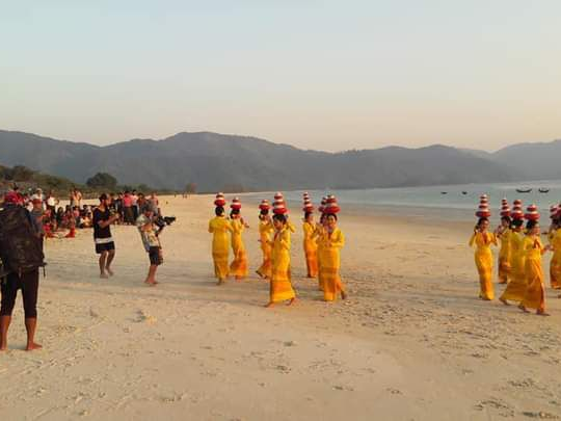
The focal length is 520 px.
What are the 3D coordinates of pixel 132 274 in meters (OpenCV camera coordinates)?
(-3.20, 1.40, 11.49)

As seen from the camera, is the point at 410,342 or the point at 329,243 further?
the point at 329,243

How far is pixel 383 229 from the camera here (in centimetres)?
2506

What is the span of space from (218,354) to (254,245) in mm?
10502

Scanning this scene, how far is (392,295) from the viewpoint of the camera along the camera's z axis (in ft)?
31.1

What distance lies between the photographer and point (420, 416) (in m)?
4.37

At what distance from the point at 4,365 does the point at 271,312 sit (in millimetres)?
3759

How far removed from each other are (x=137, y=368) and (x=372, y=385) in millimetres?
2416

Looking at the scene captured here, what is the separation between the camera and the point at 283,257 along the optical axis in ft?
28.8

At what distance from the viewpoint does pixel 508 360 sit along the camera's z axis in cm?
580

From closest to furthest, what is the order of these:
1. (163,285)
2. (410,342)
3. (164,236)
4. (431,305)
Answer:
(410,342) → (431,305) → (163,285) → (164,236)

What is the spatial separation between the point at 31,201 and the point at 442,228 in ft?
67.1

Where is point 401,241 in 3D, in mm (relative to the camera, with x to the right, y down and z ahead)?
(4264, 1100, 18327)

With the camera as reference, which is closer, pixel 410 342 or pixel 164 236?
pixel 410 342

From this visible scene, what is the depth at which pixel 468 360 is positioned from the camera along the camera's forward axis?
581cm

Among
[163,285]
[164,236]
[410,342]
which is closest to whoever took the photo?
[410,342]

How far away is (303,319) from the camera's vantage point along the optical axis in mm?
7742

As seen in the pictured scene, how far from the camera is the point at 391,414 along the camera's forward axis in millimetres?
4410

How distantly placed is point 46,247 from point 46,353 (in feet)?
32.7

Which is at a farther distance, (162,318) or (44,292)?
(44,292)

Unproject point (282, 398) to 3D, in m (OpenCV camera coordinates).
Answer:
(0.02, 1.69, 4.71)

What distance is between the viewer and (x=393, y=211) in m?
41.6

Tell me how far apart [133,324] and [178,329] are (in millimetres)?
696
